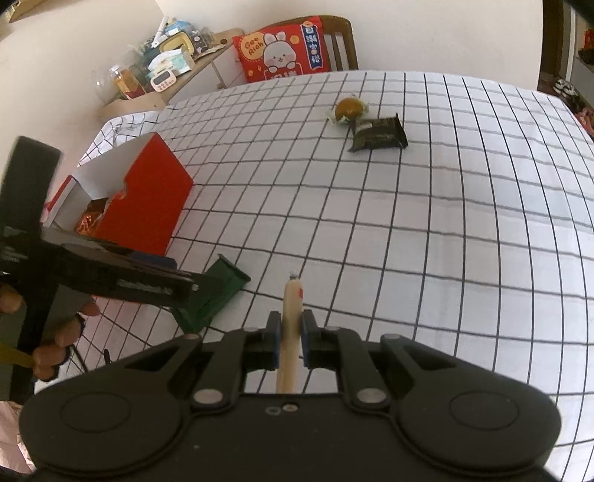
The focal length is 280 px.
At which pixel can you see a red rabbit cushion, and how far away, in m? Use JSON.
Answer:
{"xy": [282, 52], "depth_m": 0.827}

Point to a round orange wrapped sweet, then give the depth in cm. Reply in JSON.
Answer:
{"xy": [349, 107], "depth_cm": 34.3}

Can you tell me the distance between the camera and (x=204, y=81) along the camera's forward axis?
768 millimetres

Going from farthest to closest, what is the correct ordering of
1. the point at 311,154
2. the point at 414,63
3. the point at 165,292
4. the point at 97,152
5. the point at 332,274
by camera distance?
the point at 414,63 > the point at 97,152 > the point at 311,154 > the point at 332,274 > the point at 165,292

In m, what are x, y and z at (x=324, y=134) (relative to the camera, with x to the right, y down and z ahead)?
(0.045, -0.165, 0.361)

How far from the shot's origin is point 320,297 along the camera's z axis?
24.3 cm

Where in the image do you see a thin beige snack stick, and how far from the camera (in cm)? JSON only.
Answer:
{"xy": [291, 326], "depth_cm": 12.6}

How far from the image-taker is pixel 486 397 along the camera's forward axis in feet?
0.155

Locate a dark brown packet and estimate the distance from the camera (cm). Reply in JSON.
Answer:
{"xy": [378, 135], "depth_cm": 29.8}

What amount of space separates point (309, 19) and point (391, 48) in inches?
13.18

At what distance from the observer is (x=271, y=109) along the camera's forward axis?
444 millimetres

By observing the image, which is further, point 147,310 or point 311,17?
point 311,17

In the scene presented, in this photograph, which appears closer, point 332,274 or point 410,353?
point 410,353

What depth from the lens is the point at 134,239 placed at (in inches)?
11.29

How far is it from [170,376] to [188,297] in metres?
0.118

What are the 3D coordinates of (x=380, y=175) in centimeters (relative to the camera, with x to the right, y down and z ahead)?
(10.0, -8.7, 29.4)

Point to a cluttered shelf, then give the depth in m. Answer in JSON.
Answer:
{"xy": [163, 73], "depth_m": 0.674}

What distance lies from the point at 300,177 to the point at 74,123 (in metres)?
0.872

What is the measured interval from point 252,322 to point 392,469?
0.224 meters

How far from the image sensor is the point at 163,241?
0.334 meters

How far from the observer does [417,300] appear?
0.214 m

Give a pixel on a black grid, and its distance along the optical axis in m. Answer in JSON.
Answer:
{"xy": [445, 223], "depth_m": 0.240}

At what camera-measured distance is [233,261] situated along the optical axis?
29.3 centimetres
